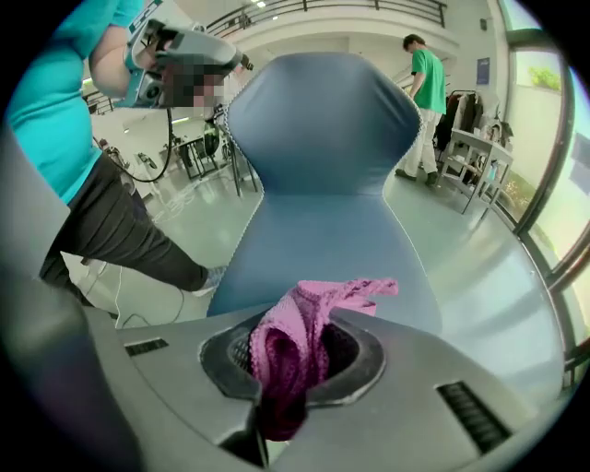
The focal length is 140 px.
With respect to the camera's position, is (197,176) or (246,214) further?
(197,176)

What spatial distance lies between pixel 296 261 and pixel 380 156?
345mm

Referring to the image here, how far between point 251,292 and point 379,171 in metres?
0.432

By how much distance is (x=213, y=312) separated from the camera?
197 mm

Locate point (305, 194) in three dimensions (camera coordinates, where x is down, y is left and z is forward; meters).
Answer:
(-0.121, -0.026, 0.412)

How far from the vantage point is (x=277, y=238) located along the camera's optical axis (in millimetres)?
304

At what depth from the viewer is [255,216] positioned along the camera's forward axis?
36.6 centimetres

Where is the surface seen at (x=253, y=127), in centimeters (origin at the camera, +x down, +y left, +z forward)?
(-26.2, 10.8, 28.1)

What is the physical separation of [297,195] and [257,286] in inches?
11.26

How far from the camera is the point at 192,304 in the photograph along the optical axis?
1.952 feet

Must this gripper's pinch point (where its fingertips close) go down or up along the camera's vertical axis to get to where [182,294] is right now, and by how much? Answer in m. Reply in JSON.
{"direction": "down", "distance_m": 0.295}

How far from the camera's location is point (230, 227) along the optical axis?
105.3cm

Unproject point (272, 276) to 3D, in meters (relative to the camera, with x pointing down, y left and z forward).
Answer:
(0.074, 0.044, 0.241)

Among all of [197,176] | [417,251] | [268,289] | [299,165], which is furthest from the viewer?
[197,176]

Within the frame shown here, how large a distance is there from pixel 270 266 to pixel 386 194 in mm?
1468

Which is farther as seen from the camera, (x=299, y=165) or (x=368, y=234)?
(x=299, y=165)

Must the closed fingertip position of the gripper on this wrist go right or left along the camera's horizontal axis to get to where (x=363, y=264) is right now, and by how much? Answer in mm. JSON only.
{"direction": "right", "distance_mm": 130}

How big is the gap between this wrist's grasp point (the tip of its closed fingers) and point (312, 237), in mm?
202

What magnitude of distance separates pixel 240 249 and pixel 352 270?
23.3cm

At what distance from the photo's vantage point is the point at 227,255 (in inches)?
33.02

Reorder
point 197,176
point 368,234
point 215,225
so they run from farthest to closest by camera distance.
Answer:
1. point 197,176
2. point 215,225
3. point 368,234

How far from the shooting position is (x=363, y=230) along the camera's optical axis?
0.984ft

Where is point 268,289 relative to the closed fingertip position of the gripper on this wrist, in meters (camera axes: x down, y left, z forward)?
(0.039, 0.041, 0.117)

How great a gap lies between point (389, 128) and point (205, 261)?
1.099 metres

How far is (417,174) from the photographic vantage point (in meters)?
1.678

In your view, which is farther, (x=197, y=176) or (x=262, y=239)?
(x=197, y=176)

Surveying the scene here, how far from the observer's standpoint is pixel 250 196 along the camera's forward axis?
139.5cm
